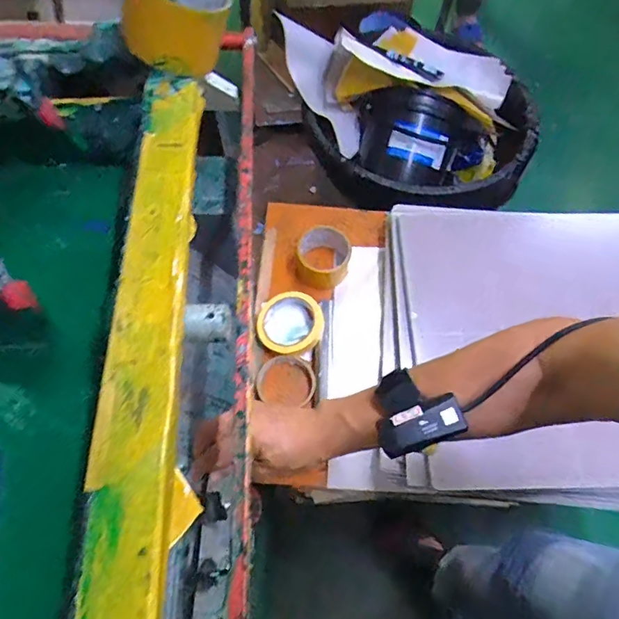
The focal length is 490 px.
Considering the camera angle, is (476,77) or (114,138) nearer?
(114,138)

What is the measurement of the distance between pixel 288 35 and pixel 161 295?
3.048ft

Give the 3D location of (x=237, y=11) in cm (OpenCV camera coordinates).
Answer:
(-21.1, -87.5, 142.9)

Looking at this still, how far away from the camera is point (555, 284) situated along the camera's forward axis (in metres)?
0.87

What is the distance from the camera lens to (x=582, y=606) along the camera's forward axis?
0.53 metres

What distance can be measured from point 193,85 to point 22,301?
0.23 meters

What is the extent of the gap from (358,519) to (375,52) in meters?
1.05

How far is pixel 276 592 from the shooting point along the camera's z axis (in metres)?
1.19

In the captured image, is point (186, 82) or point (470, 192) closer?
point (186, 82)

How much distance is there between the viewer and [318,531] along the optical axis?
3.976ft

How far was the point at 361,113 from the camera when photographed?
3.502 ft

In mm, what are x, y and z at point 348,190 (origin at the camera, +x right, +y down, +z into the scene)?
(89, -276, 1127)

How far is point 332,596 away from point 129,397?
110.5cm

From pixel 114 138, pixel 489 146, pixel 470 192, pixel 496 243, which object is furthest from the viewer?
pixel 489 146

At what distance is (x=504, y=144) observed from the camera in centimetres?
112.3

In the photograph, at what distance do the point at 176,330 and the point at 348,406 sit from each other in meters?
0.21

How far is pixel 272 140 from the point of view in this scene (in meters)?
1.67

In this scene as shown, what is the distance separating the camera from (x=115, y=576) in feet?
0.84

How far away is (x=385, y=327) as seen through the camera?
2.358 ft

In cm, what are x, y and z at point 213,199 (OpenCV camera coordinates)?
(-10.4, -12.0, 52.9)

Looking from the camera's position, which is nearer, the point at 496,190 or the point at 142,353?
the point at 142,353

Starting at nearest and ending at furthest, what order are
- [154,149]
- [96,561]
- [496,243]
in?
[96,561]
[154,149]
[496,243]

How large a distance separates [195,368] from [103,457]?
0.870 feet
